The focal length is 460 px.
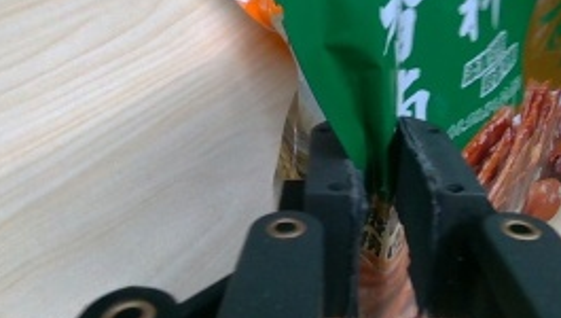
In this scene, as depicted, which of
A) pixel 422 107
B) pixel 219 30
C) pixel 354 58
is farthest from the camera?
pixel 219 30

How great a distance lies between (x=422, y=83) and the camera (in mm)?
101

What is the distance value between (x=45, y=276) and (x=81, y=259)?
1.3 cm

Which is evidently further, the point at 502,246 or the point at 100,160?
the point at 100,160

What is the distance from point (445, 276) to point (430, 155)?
0.074 feet

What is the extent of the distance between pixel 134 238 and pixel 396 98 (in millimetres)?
142

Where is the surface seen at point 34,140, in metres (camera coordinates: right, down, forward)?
(-0.110, -0.009, 0.221)

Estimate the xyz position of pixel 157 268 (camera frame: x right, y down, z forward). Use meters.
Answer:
(-0.048, 0.043, 0.193)

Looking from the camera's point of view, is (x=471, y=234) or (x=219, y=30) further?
(x=219, y=30)

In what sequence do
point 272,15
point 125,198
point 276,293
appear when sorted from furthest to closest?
1. point 272,15
2. point 125,198
3. point 276,293

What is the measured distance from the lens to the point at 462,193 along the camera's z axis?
74 mm

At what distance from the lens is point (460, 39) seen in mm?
101

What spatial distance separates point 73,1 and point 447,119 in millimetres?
244

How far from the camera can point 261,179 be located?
225 millimetres

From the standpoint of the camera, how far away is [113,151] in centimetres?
22.3

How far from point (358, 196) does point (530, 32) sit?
9.5cm

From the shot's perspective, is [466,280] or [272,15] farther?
[272,15]

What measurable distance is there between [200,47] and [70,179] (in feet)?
0.343

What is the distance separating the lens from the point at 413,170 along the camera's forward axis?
0.285 ft

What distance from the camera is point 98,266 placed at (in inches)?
7.53

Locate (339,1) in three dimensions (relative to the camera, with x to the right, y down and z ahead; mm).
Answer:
(10, -26, 73)

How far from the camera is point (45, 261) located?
190mm

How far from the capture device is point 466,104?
0.125m
